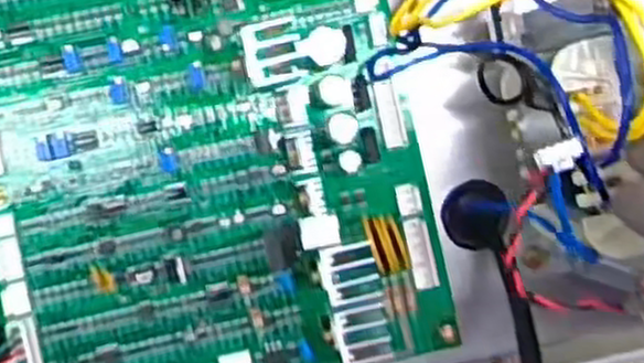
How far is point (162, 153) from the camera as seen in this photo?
345 millimetres

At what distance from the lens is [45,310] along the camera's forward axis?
0.342m

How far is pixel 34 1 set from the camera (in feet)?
1.105

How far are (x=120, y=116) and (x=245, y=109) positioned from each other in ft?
0.162

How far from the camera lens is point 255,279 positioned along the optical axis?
350 millimetres

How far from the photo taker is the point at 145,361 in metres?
0.348

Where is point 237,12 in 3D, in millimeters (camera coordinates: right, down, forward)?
(-34, -68, 346)

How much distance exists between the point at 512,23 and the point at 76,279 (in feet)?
0.663

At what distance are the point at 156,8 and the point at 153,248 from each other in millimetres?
96

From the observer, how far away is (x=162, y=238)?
0.346 meters

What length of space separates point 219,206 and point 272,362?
0.065 meters

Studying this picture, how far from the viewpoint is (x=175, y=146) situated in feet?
1.131

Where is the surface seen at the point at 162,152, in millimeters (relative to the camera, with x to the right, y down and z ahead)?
(-64, -12, 345)

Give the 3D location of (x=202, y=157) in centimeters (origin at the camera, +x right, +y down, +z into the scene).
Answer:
(-4.8, -1.0, 34.6)

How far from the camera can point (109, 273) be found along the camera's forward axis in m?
0.345

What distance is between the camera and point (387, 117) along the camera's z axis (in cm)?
35.0

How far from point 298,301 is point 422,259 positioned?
2.06 inches
